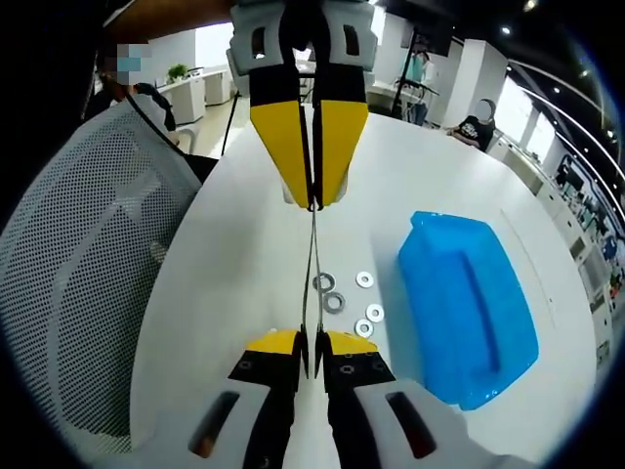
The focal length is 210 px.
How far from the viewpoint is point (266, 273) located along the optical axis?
0.566 feet

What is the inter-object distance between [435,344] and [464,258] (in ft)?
0.447

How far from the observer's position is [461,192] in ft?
1.047

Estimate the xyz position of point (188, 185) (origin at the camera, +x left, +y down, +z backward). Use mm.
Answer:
(164, -69, -226)

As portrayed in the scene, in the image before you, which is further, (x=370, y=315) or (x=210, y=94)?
(x=210, y=94)

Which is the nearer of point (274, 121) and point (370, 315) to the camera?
point (274, 121)

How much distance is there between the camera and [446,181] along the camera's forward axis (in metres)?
0.337

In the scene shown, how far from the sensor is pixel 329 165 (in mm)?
80

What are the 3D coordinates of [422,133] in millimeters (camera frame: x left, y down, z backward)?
(-347, -339, -540)

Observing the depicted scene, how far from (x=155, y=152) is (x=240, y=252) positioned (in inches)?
6.44

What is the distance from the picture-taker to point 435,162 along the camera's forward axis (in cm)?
38.8

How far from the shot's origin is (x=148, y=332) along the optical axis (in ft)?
0.380

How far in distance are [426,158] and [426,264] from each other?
13.98 inches

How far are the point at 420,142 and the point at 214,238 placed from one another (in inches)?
21.40

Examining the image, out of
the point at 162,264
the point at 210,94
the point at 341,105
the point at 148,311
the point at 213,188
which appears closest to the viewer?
the point at 341,105

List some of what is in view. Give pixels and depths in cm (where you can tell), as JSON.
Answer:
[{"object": "grey mesh chair", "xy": [88, 293]}, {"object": "container", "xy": [470, 303], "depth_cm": 16.6}]

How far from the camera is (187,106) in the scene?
2.156m

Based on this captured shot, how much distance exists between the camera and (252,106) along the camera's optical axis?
6.9cm
